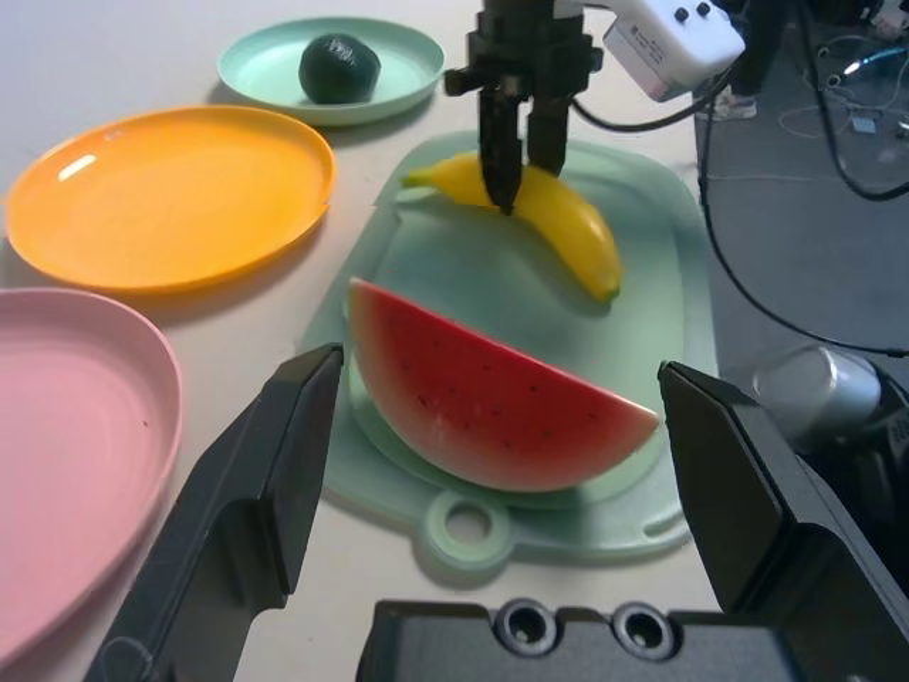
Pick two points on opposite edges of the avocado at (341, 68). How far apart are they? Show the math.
Physical span ≈ 6.7 cm
Opposite edges: (298, 68), (379, 68)
Apparent span = 379 − 298 = 81 px
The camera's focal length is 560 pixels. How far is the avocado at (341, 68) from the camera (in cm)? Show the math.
Distance = focal length × physical span ÷ apparent span = 560 × 6.7 ÷ 81 = 46.3 cm
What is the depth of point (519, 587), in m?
0.22
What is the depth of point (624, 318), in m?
0.32
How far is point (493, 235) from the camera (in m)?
0.37
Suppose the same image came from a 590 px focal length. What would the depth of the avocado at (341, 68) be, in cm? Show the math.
Distance = focal length × physical span ÷ apparent span = 590 × 6.7 ÷ 81 = 48.8 cm
